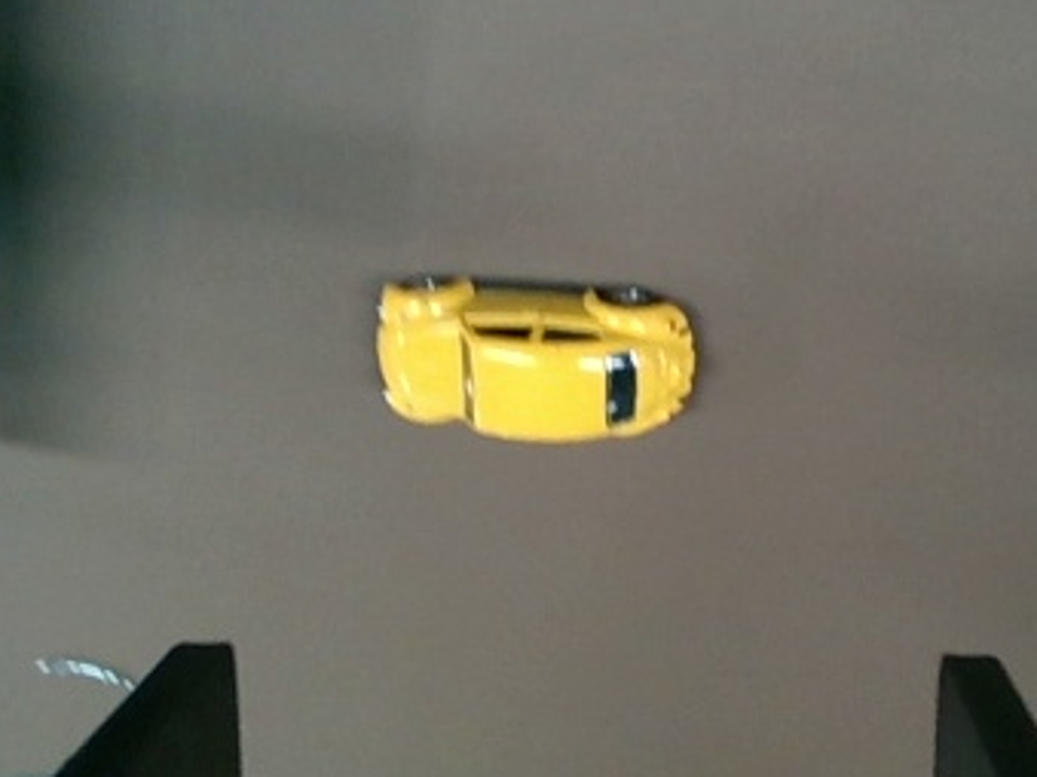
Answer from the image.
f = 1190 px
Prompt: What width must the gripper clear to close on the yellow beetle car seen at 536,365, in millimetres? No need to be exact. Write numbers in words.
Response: fifty-two millimetres

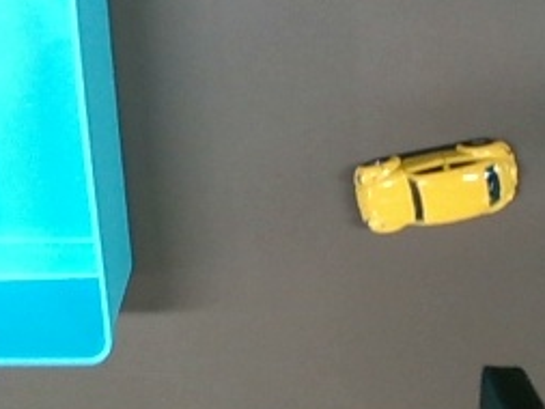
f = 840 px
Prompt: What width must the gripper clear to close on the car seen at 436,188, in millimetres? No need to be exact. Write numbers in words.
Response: fifty-one millimetres

